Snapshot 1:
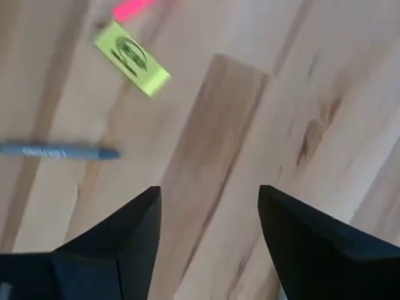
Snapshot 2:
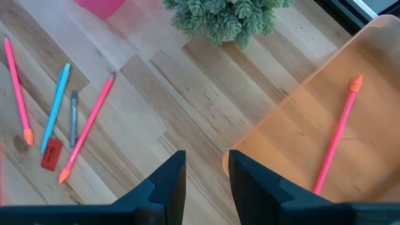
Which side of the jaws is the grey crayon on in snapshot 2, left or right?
left
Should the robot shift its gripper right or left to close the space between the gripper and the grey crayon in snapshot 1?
left
